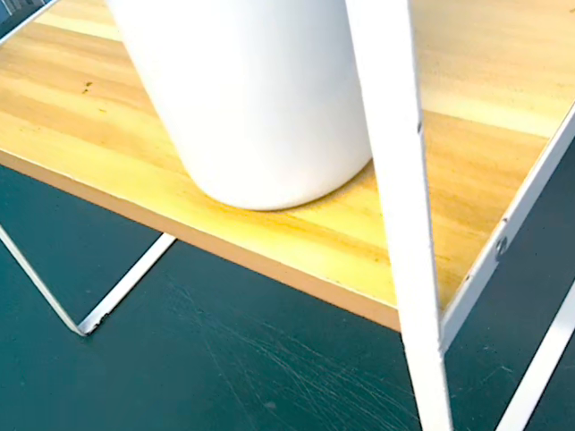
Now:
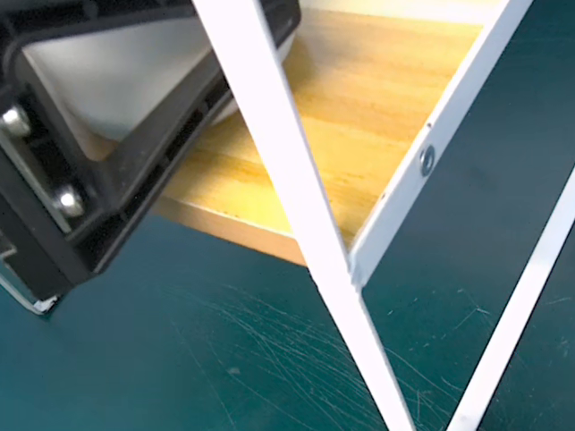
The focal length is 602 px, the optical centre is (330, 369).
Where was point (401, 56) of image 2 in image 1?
[477, 156]
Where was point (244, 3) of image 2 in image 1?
[414, 143]
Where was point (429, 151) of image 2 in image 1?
[503, 241]
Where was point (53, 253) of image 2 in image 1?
moved
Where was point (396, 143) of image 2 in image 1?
[477, 232]
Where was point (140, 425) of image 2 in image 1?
out of view
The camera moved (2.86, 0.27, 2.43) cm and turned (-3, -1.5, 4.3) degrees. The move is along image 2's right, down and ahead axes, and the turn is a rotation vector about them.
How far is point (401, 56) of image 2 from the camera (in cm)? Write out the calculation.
Match in image 1: (477, 156)
Lens distortion: small, but non-square pixels can throw off triangulation
Depth by eye ≈ 17.1 cm
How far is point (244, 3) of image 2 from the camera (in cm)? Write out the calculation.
Match in image 1: (414, 143)
Lens distortion: small, but non-square pixels can throw off triangulation
Depth by eye ≈ 8.9 cm
